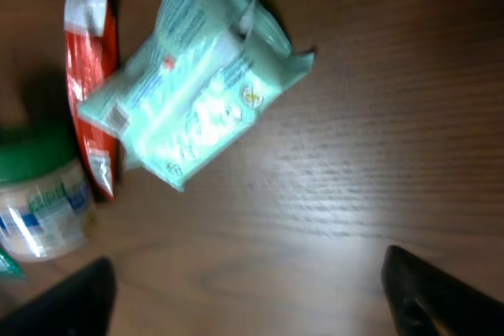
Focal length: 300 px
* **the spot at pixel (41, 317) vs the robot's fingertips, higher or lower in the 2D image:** lower
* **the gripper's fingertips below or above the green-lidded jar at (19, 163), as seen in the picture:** below
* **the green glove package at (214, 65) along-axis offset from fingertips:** 7.5 centimeters
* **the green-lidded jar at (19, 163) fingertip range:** 16.3 centimeters
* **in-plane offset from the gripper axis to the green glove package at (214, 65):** 1.3 centimeters left, 5.5 centimeters up
